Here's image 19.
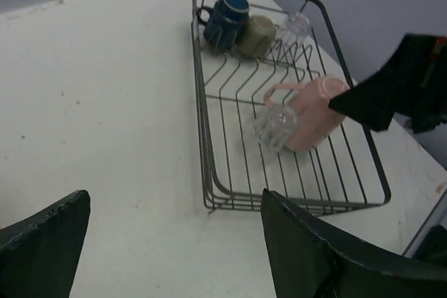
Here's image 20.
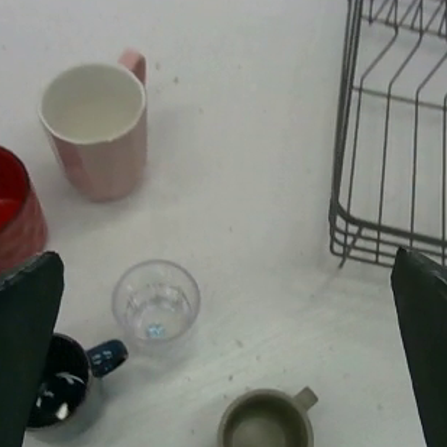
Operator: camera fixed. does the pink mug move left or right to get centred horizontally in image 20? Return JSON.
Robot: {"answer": "right"}
